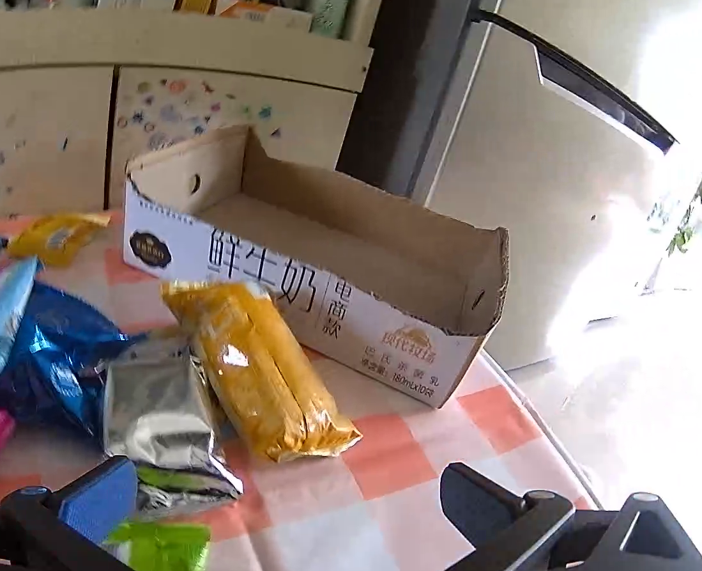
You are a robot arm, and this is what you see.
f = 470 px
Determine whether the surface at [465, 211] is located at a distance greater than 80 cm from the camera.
nope
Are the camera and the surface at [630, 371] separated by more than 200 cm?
nope
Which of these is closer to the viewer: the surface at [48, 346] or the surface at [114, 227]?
The surface at [48, 346], I think.
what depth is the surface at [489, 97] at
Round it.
Its depth is about 48 cm.
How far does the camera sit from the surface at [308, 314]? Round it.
32 cm, roughly.
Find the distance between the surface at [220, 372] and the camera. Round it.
It's roughly 24 cm from the lens.
